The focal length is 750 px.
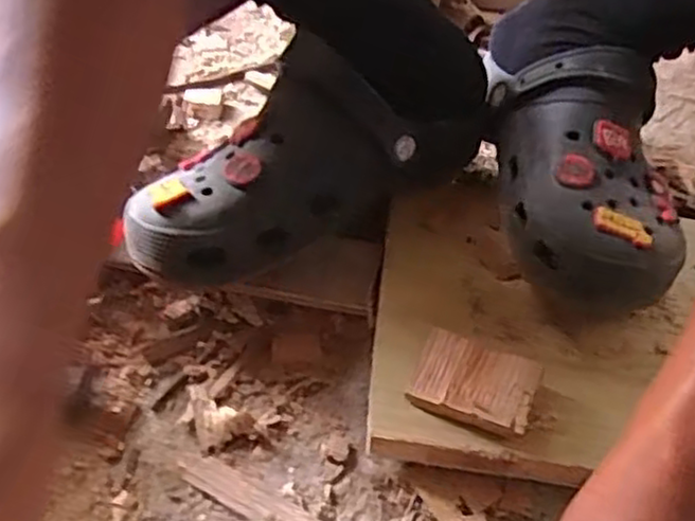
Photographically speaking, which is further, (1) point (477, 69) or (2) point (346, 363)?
(1) point (477, 69)

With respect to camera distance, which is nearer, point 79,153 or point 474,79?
point 79,153

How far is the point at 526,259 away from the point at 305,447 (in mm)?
155

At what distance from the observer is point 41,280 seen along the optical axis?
9.72 inches

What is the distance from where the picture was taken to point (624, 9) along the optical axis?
1.472 feet

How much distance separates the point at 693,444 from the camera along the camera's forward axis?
219 millimetres

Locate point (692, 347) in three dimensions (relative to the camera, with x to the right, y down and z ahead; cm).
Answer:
(10.8, 2.8, 22.9)

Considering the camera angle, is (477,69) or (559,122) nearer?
(559,122)

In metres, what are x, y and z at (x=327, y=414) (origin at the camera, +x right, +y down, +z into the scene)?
(-0.010, 0.084, 0.407)

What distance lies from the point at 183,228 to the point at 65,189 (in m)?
0.13

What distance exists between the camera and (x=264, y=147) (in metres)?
0.41

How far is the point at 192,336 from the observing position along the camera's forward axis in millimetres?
435

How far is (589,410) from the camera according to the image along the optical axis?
1.229 feet

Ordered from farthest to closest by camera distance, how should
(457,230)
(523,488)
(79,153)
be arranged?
(457,230) > (523,488) > (79,153)

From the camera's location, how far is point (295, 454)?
0.39m

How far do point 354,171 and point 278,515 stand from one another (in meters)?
0.19

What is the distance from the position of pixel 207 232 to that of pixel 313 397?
10.7 cm

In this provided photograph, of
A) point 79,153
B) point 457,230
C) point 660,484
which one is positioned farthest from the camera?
point 457,230

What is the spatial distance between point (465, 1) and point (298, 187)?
354 mm

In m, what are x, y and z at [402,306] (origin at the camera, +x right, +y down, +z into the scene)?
(0.031, 0.026, 0.421)

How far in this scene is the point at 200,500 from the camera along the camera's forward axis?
375 millimetres

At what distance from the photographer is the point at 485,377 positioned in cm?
37.9
